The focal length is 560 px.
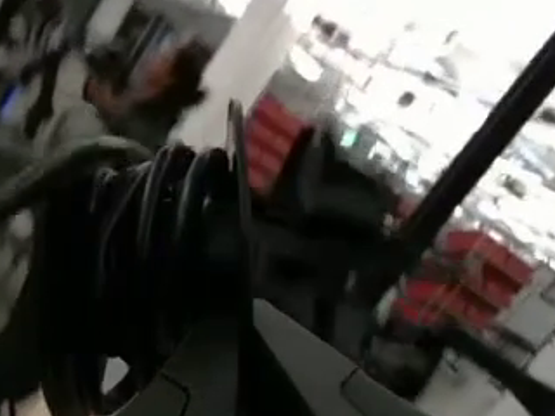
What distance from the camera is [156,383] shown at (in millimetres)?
68

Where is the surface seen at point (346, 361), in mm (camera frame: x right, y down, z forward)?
(9, 21, 78)

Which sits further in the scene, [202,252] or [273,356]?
[202,252]

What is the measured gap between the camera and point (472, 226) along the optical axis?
5.210m

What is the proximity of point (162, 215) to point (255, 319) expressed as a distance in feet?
0.126

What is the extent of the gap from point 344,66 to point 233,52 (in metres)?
1.025

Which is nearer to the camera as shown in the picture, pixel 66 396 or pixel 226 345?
pixel 226 345

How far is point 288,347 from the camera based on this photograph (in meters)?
0.082

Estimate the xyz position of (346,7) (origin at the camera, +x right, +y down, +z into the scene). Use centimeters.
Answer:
(57.4, -175.0, 512.3)

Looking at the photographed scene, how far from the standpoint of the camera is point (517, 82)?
745mm

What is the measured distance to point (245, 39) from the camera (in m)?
5.278

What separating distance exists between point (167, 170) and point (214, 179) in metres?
0.011

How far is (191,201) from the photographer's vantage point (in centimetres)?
11.9

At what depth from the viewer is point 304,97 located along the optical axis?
5.281 m

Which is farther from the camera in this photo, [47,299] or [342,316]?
[342,316]

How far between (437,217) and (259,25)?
4811 mm

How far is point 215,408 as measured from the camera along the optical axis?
0.207ft
